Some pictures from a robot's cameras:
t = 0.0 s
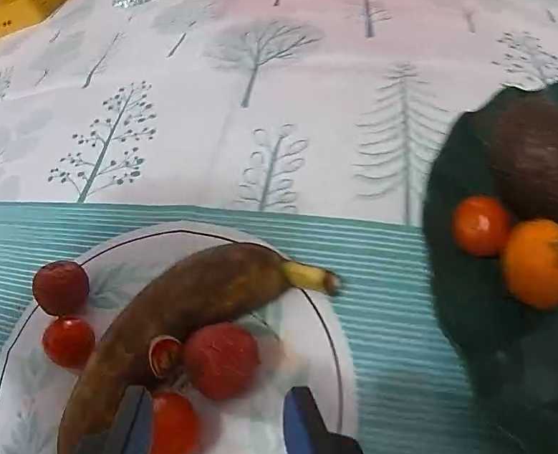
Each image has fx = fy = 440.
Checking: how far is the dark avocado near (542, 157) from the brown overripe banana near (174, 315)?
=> Measured in 3D, the distance from the dark avocado near (542, 157) to the brown overripe banana near (174, 315) is 0.181 m.
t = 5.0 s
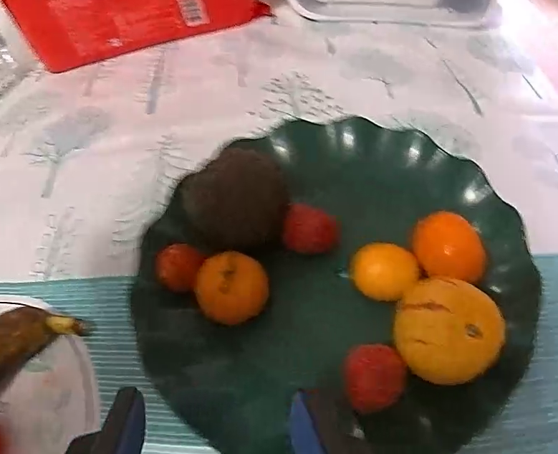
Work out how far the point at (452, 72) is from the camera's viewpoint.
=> Relative to the camera, the point at (452, 72) sits at a depth of 0.390 m.
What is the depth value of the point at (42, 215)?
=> The camera is separated from the point at (42, 215) by 0.331 m.
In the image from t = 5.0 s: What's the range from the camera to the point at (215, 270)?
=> Along the camera's viewing axis, the point at (215, 270) is 0.231 m out.
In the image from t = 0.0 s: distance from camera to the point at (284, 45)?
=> The distance from the camera to the point at (284, 45) is 0.337 m.
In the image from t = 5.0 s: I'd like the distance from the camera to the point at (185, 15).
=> The picture puts the point at (185, 15) at a depth of 0.457 m.
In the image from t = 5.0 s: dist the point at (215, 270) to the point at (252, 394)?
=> The vector from the point at (215, 270) to the point at (252, 394) has a length of 0.068 m.
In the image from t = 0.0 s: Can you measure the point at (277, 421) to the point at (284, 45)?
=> Going straight from the point at (277, 421) to the point at (284, 45) covers 0.282 m.
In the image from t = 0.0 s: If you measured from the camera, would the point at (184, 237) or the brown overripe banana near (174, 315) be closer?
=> Of the brown overripe banana near (174, 315) and the point at (184, 237), the one nearer the lens is the brown overripe banana near (174, 315).
